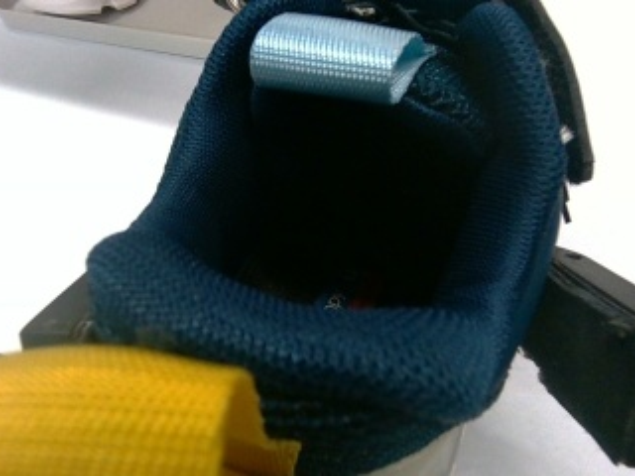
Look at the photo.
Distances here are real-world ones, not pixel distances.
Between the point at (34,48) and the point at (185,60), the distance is 0.101 meters.
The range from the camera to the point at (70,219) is 0.180 meters.
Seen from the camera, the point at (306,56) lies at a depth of 0.066 meters.
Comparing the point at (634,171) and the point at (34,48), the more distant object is the point at (34,48).
